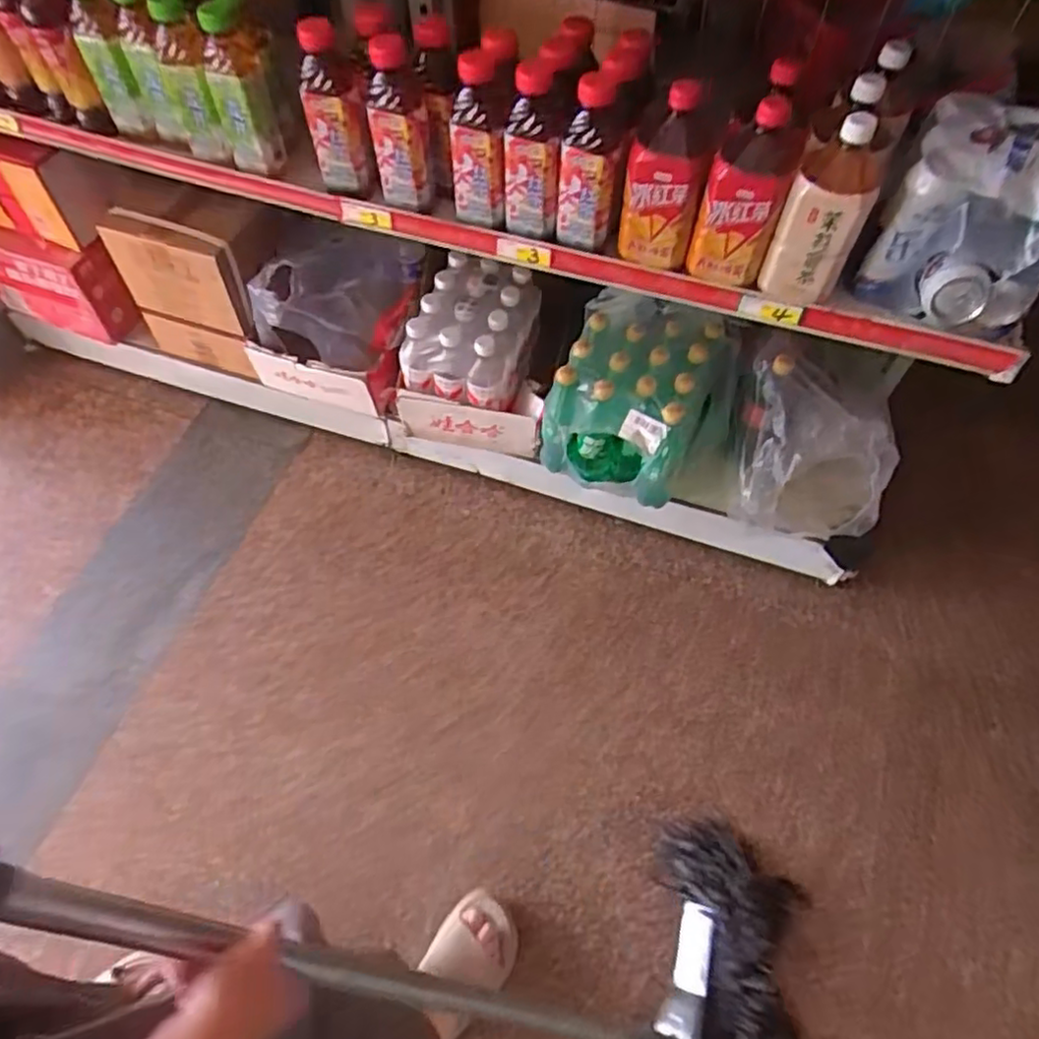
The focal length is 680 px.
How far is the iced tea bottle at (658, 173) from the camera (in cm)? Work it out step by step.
Opposite edges: (687, 77), (645, 266)
True size ≈ 22.3 cm
Size in pixels = √((687 − 645)² + (266 − 77)²) = 194 px
Depth = focal length × true size / size in pixels = 680 × 22.3 / 194 = 78.2 cm
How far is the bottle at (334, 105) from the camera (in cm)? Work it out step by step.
Opposite edges: (314, 15), (354, 195)
True size ≈ 22.9 cm
Size in pixels = √((354 − 314)² + (195 − 15)²) = 184 px
Depth = focal length × true size / size in pixels = 680 × 22.9 / 184 = 84.6 cm
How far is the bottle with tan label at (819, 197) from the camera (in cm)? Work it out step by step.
Opposite edges: (867, 111), (784, 304)
True size ≈ 23.2 cm
Size in pixels = √((867 − 784)² + (304 − 111)²) = 210 px
Depth = focal length × true size / size in pixels = 680 × 23.2 / 210 = 75.1 cm
